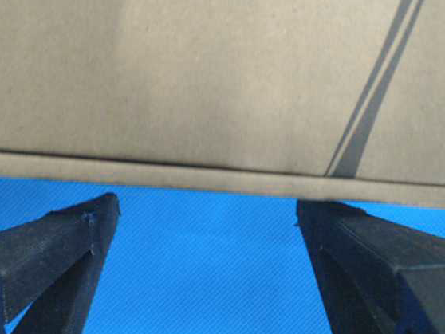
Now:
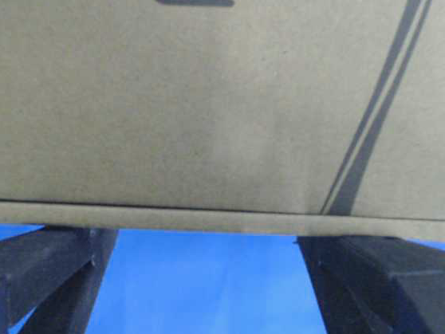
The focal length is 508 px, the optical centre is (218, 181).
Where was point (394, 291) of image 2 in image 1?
on the gripper
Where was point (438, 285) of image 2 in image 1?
on the gripper
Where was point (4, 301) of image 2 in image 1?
on the gripper
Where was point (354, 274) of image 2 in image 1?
on the gripper
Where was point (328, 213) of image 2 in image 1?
moved
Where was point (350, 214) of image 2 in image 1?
moved
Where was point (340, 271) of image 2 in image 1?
on the gripper
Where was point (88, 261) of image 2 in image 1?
on the gripper
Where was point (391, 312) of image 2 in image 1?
on the gripper
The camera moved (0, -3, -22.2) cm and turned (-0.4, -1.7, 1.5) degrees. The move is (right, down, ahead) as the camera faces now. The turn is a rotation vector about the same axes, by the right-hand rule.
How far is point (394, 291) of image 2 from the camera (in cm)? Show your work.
In image 1: it moves with the camera, so can't triangulate
Estimated depth ≈ 9.2 cm
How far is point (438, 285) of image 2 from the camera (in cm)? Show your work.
In image 1: it moves with the camera, so can't triangulate
Estimated depth ≈ 9.1 cm
